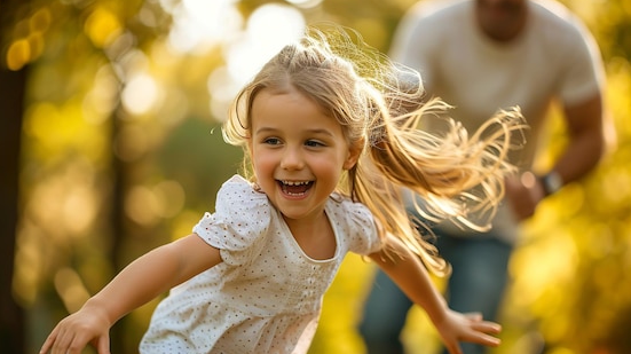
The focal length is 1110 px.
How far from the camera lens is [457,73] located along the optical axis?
15.6ft

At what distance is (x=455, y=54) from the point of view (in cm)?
477

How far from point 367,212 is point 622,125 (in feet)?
24.6

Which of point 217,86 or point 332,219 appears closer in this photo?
point 332,219

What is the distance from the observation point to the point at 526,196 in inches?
179

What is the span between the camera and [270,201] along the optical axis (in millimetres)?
3005

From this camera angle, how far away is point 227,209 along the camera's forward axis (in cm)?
290

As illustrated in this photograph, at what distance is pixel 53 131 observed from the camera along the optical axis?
1453cm

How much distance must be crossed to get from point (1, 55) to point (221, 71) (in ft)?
39.6

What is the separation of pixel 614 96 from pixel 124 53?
4965mm

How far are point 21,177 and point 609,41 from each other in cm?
470

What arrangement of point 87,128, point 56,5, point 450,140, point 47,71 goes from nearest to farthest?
point 450,140 → point 56,5 → point 47,71 → point 87,128

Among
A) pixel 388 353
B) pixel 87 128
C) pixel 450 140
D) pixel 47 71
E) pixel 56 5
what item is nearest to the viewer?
pixel 450 140

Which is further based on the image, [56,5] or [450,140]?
[56,5]

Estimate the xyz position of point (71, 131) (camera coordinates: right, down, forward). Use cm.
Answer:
(-347, -65, 1573)

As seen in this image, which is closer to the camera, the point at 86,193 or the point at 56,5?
the point at 56,5

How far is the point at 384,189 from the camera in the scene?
350 cm

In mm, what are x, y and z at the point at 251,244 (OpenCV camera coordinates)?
(-168, 177, 2898)

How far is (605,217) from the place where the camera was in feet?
35.0

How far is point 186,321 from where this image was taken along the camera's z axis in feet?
10.3

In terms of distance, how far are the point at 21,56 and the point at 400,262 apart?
3.70 meters

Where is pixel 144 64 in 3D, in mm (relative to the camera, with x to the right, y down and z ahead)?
(-2444, -1607, 15852)

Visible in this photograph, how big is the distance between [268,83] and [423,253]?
850 millimetres
